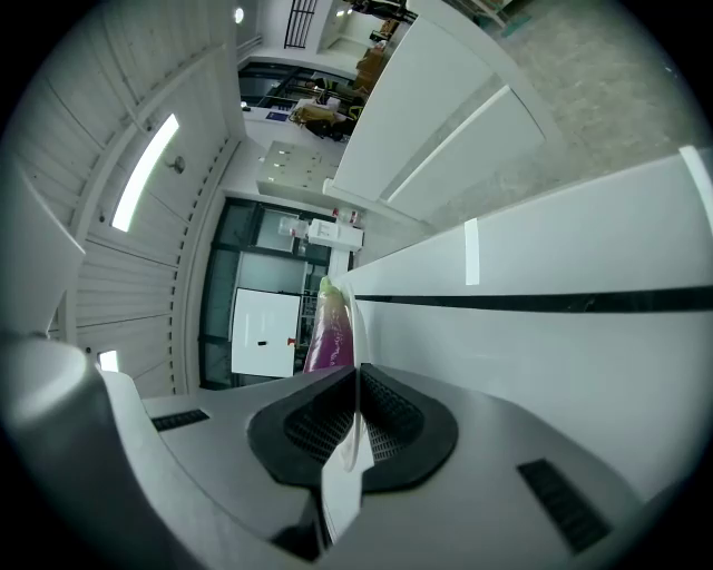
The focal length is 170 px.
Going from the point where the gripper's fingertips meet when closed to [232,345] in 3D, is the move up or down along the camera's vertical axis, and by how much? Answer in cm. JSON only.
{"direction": "down", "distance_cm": 76.3}

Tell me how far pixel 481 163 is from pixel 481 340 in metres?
0.281

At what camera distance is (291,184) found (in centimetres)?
223.0

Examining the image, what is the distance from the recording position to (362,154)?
0.235 meters

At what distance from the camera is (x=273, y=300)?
209.2 centimetres

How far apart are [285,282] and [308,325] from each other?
35.87 inches

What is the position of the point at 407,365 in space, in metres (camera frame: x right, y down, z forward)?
(0.041, 0.073, 0.140)

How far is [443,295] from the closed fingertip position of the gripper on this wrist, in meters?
0.081

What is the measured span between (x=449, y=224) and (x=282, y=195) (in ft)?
8.559

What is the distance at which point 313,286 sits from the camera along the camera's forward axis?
308.3cm

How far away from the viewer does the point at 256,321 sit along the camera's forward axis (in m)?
1.995

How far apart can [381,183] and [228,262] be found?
3.351 m

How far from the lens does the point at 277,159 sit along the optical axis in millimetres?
2148

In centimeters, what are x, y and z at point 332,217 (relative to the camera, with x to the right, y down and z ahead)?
(-56.4, -130.2, 311.2)

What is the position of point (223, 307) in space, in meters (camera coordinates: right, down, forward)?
(-2.468, 0.416, 2.497)

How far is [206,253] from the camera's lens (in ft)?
7.480

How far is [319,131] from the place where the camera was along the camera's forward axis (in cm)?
251.2

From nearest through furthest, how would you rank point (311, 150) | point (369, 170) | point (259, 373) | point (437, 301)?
1. point (437, 301)
2. point (369, 170)
3. point (259, 373)
4. point (311, 150)

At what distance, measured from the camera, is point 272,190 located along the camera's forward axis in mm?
2329

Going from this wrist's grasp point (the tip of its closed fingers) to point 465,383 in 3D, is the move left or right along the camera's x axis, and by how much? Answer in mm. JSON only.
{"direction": "right", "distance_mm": 64}

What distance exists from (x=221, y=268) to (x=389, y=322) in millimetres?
3484

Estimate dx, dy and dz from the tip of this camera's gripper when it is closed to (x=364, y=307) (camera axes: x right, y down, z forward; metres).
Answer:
(0.012, -0.018, 0.141)

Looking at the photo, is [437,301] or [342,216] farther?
[342,216]

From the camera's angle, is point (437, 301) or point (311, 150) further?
point (311, 150)

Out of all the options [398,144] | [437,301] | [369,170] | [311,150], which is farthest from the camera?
[311,150]

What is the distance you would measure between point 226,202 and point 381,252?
3077 mm
